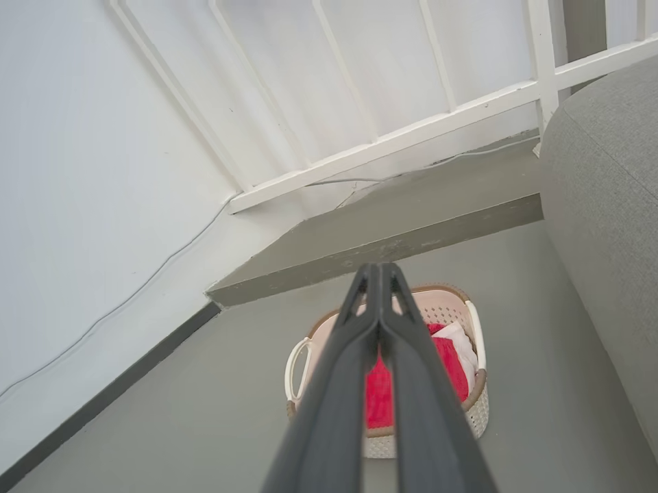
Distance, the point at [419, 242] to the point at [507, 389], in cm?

39.8 cm

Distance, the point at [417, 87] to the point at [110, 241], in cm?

90.6 cm

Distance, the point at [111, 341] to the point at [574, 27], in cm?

145.2 cm

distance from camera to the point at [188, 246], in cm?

97.8 cm

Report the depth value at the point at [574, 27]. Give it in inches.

29.5 in

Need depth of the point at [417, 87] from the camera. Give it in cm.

92.7 cm

